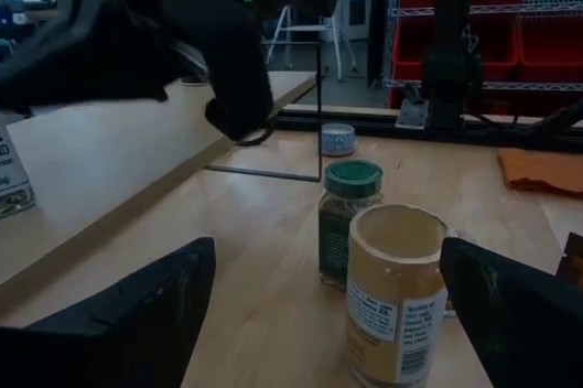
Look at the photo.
Prompt: Horizontal and vertical move so the jaws point at the tan canister at (x=397, y=292) in millimetres? Positive means left and up.
Response: -42, -57

Prompt: lateral delta fingertips to the green-capped jar at (x=355, y=174)
Measure in millimetres. Use signs: + is left.
Response: -34

Prompt: if the hand moves 270 millimetres straight ahead, does it still fall short of the green-capped jar at (x=355, y=174)
(Y/N)
Response: N

Prompt: How far must I push the gripper forward so the fingertips line up with the tan canister at (x=397, y=292) in millimetres?
Response: 62

